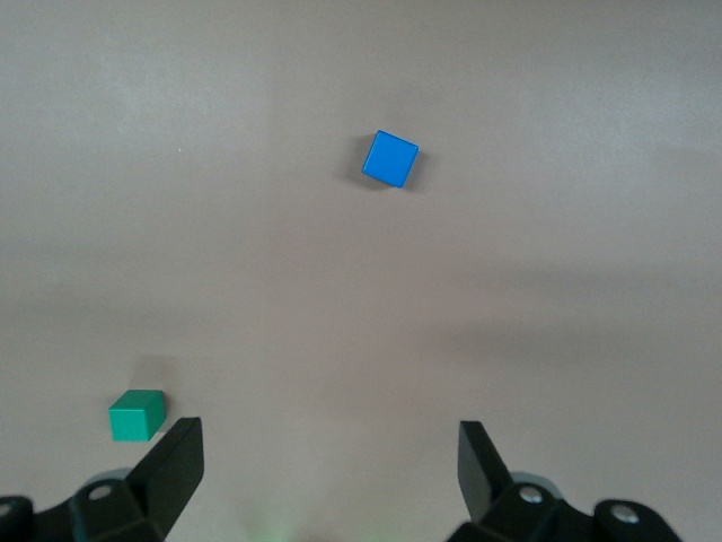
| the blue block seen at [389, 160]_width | 1.9 inches |
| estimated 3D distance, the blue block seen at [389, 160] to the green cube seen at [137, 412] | 17.8 inches |
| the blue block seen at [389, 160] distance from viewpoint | 19.2 inches |
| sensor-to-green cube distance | 22.2 inches |
